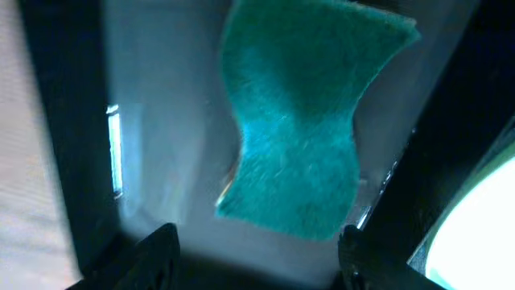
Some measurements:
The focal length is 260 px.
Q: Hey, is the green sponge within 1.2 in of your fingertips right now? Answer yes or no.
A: No.
